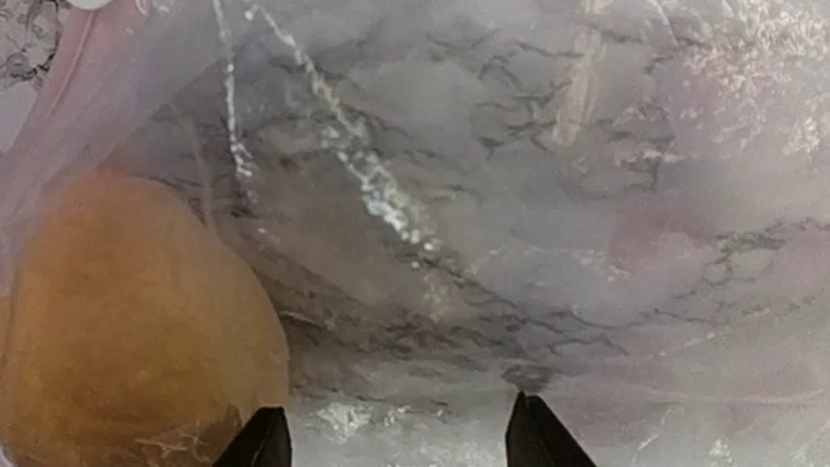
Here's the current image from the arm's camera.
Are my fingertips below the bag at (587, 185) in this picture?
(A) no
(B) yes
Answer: B
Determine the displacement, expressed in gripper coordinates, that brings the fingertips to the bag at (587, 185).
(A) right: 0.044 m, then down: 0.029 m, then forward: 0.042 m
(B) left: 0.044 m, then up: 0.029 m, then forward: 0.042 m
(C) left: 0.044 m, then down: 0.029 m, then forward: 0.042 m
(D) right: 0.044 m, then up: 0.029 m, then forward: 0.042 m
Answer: D
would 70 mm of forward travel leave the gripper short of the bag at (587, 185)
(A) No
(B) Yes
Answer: A
